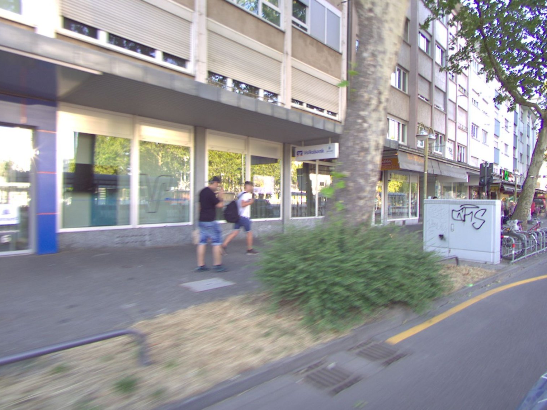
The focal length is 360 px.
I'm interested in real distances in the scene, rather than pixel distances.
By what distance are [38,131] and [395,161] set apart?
538 inches

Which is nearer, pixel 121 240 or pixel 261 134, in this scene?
pixel 121 240

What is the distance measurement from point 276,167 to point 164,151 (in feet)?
14.4

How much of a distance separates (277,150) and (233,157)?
1725 millimetres

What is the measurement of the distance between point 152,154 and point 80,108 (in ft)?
6.63

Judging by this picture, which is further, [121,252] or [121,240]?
[121,240]

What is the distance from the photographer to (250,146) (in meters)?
11.2

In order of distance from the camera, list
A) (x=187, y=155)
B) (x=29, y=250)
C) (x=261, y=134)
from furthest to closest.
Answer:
(x=261, y=134), (x=187, y=155), (x=29, y=250)

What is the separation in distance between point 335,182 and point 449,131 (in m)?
24.5

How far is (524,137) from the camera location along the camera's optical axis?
5123 centimetres

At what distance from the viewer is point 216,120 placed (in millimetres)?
9143

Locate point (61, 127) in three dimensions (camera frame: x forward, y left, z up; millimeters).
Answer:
(7144, 4331, 1533)

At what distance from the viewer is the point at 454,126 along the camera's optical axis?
87.7 feet

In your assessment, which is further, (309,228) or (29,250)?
(29,250)

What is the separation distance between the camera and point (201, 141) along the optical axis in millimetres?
9665

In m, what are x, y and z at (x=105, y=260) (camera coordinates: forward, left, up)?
(6.67, 3.17, -1.00)

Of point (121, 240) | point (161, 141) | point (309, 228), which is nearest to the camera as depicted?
point (309, 228)

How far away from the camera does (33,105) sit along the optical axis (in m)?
6.58

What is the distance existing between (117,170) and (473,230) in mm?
8770

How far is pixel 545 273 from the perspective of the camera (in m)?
7.87

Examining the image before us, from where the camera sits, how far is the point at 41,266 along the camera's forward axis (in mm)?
5917

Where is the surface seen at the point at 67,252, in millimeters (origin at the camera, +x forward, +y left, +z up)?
(6988, 4088, -911)

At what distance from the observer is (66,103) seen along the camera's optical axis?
720 centimetres
